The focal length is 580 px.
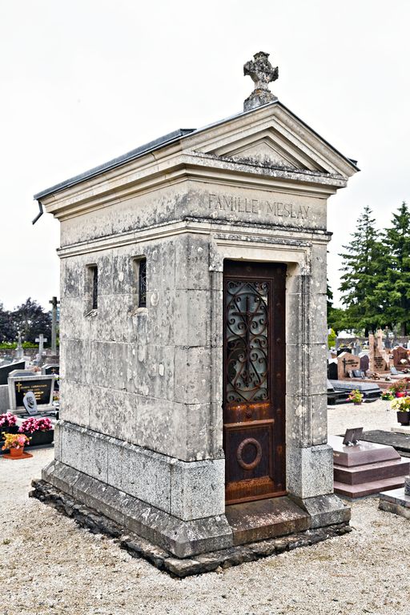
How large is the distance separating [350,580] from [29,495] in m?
4.29

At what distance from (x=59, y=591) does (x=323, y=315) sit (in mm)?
3554

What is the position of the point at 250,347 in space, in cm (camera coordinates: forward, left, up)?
(583, -45, -40)

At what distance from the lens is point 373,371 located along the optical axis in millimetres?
23000

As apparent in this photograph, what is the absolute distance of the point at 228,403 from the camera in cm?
565

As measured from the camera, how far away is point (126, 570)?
4.93m

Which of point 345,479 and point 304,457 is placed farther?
point 345,479

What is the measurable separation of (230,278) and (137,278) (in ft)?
3.43

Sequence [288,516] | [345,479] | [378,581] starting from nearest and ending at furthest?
[378,581]
[288,516]
[345,479]

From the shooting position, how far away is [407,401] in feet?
39.0

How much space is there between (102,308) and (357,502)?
12.6 ft

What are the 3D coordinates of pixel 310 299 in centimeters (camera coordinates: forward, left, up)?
(598, -108, 9)

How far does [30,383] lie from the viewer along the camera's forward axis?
12.9m

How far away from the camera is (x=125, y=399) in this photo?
6094mm

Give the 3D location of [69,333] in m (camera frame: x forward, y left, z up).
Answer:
(7.36, 1.71, -0.33)

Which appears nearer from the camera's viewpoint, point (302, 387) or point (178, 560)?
point (178, 560)

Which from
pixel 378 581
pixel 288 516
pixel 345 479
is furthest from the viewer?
pixel 345 479

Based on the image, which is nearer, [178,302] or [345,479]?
[178,302]

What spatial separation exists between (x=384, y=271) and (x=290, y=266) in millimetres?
45901

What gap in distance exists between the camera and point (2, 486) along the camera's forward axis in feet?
26.4

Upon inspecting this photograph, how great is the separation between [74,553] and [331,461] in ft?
8.89

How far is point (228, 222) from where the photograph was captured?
544 centimetres

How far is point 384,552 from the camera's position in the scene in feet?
17.7
